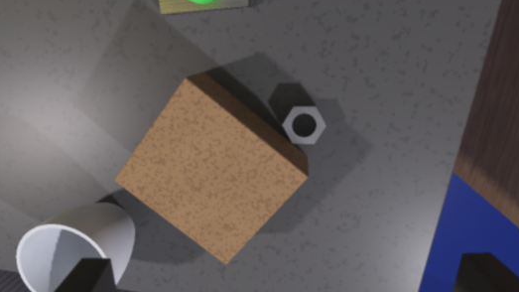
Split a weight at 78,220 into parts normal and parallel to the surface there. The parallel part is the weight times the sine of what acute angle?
87 deg
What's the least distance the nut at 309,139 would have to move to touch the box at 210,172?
0.4 centimeters
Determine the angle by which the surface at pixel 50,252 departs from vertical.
9 deg
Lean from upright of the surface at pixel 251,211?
90 deg
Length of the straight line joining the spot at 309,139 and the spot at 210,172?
8.9 centimeters
